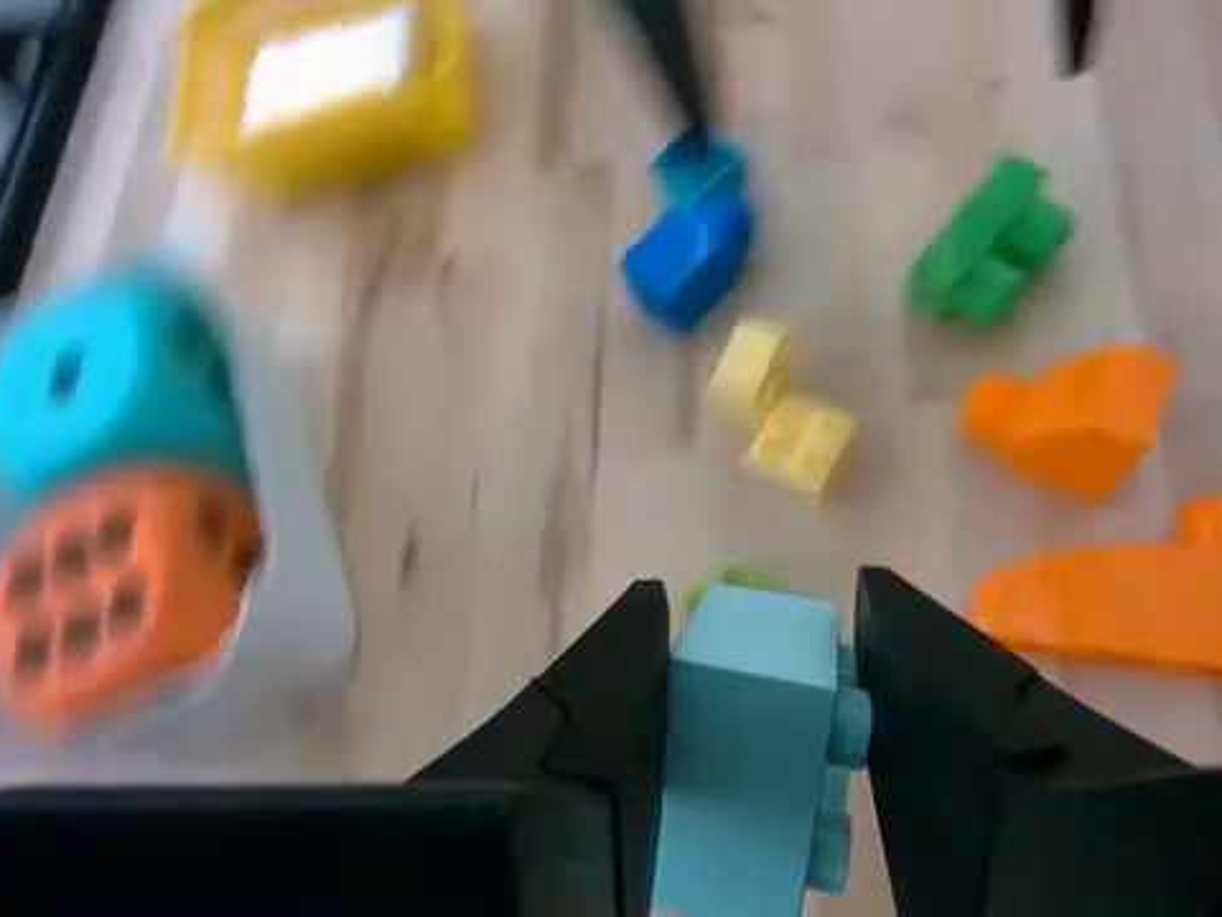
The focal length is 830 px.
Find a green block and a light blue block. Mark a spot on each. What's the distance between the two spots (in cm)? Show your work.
Green block: at (991, 243), depth ≈ 31.4 cm
Light blue block: at (749, 701), depth ≈ 9.0 cm
Gap across the image ≈ 15.9 cm
Depth gap = 31.4 - 9.0 = 22.4 cm
Straight-line distance = √(gap across the image² + depth gap²) = √(15.9² + 22.4²) = 27.5 cm
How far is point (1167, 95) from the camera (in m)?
0.35
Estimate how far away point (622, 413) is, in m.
0.36
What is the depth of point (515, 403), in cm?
37.4
